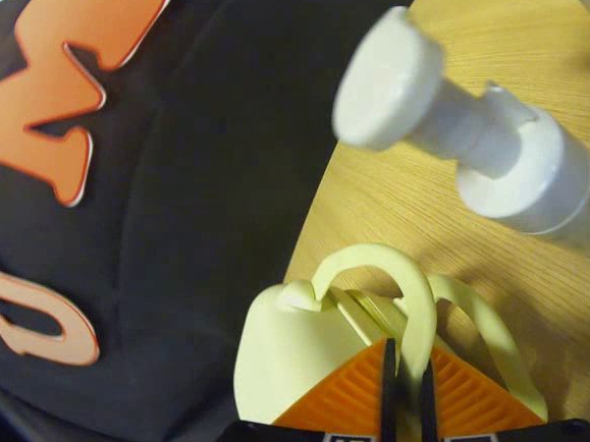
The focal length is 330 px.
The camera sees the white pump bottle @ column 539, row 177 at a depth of 79 millimeters.
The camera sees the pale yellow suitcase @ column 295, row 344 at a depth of 197 millimeters.
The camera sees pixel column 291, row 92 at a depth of 535 millimeters.
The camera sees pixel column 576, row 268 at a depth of 153 millimeters.
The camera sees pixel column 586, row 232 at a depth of 96 millimeters.
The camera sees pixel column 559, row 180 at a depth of 77 millimeters.
